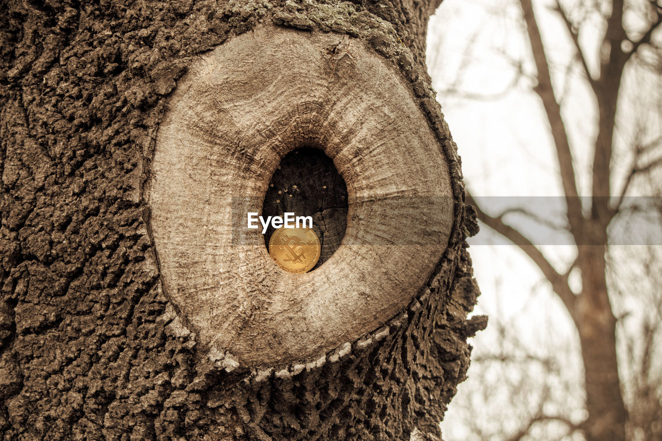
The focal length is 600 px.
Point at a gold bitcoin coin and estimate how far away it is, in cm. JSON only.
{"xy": [295, 249], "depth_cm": 47.2}
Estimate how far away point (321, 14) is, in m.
0.453
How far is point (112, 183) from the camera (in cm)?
43.4
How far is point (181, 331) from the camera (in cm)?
42.2
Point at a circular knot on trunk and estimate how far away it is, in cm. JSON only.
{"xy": [240, 169], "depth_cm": 43.4}
